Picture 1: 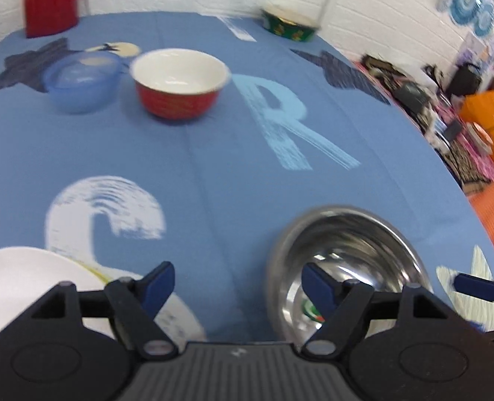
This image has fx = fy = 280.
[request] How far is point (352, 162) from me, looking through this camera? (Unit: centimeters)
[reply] Approximately 32.7 cm.
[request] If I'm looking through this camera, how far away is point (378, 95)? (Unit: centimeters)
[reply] Approximately 50.5 cm.
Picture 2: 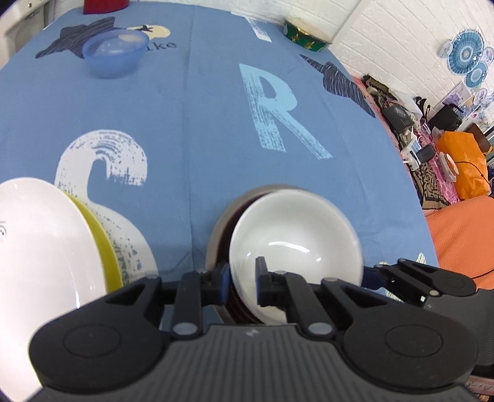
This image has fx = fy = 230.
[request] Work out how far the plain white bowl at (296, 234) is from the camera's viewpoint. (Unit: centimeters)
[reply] Approximately 18.6 cm.
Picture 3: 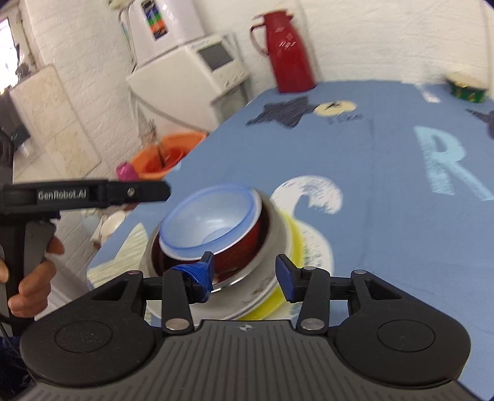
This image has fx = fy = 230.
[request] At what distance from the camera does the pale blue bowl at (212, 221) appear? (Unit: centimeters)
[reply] Approximately 22.8 cm.
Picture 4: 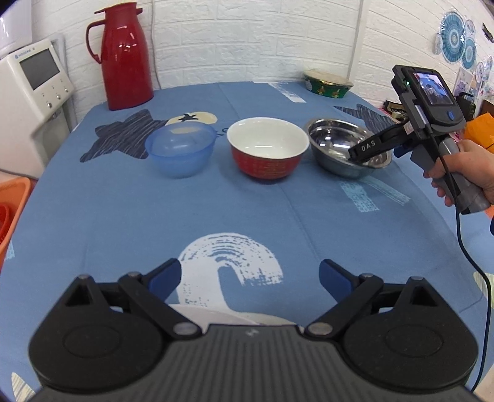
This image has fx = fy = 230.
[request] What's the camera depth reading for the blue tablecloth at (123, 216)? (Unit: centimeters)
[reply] Approximately 24.7 cm.
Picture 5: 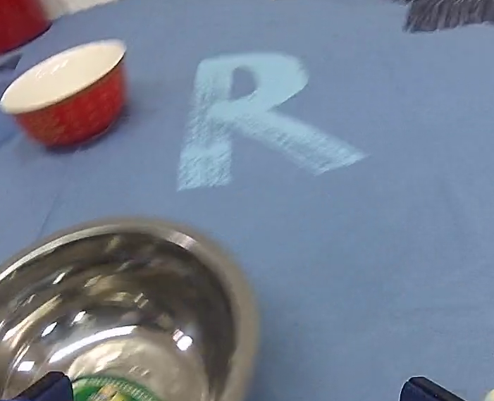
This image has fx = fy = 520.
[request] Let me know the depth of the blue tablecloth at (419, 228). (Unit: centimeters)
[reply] Approximately 25.4 cm.
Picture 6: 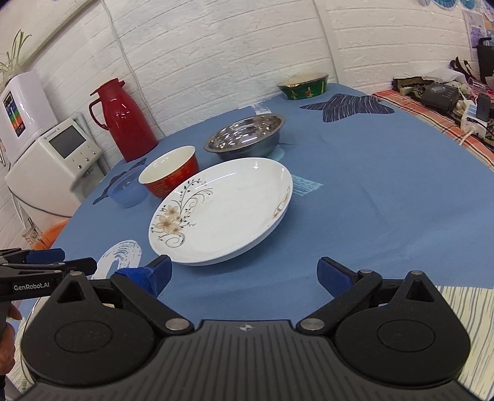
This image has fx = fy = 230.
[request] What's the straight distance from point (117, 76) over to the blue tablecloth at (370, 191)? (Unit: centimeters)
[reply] Approximately 85.2 cm.
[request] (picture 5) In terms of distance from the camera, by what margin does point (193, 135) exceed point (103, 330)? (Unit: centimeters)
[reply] Approximately 16.7 cm.
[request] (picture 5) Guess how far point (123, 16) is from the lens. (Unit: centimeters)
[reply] Approximately 69.7 cm.
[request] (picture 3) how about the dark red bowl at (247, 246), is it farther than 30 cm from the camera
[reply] No.
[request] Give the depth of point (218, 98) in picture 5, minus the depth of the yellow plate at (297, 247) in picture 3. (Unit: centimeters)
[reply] 18.4 cm.
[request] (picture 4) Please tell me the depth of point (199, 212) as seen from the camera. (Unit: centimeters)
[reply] Approximately 26.1 cm.
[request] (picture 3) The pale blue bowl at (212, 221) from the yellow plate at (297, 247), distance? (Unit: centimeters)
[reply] Approximately 9.0 cm.
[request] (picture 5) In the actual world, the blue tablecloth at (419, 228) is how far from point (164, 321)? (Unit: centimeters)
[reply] Approximately 13.4 cm.
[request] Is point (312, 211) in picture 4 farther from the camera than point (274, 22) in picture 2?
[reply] No.
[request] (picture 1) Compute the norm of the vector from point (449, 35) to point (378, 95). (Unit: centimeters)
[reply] Approximately 86.0 cm.
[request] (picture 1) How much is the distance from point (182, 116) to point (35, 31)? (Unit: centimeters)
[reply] Approximately 48.2 cm.
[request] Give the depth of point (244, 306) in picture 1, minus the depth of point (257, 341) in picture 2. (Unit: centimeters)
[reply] 13.6 cm.
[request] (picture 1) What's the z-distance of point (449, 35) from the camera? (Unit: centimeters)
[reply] Approximately 80.8 cm.
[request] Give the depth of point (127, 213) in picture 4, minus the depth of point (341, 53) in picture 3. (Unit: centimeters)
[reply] -35.5 cm.
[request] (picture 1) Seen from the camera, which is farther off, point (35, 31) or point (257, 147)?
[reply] Point (35, 31).
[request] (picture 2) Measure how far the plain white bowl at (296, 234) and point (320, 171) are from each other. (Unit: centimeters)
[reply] Approximately 13.8 cm.
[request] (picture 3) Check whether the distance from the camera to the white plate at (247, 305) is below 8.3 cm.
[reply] No.
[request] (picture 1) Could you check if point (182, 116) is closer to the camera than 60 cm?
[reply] Yes.
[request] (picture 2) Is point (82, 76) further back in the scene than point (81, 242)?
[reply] Yes.
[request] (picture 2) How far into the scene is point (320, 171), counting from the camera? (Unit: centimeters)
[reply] Approximately 29.4 cm.
